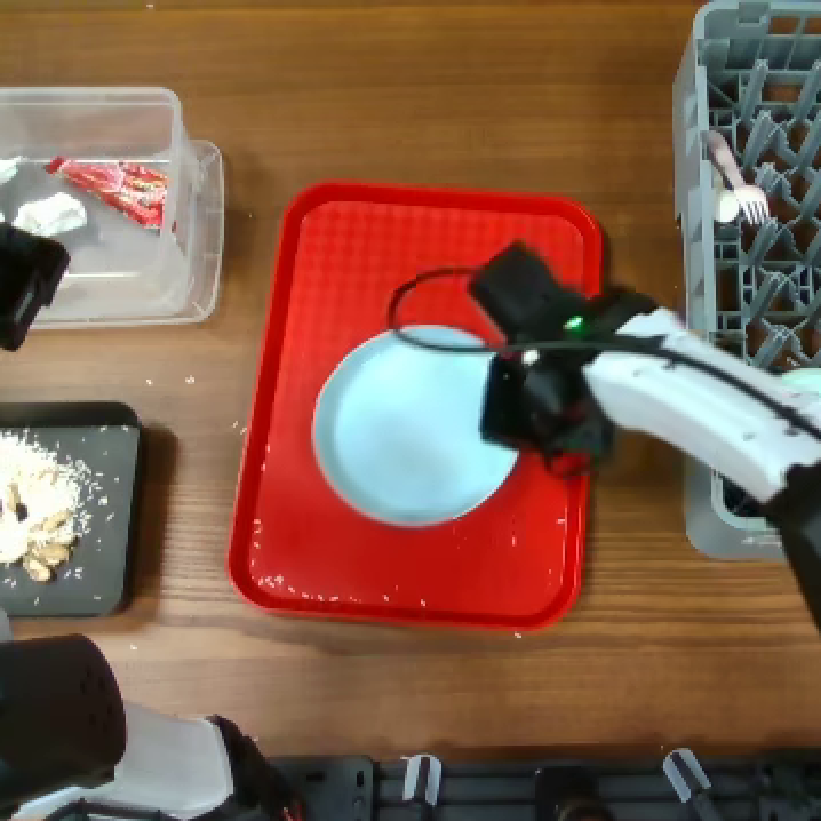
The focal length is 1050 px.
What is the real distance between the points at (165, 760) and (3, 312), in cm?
27.5
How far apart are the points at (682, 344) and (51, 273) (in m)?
0.381
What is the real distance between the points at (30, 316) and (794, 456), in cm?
44.7
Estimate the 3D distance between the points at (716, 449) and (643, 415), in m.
0.069
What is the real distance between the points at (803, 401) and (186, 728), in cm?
42.7
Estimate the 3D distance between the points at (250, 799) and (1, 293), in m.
0.363
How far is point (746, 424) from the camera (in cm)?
52.9
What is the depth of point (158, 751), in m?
0.594
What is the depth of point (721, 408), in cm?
54.6
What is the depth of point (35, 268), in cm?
61.1
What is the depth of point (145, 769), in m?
0.566
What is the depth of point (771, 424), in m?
0.520
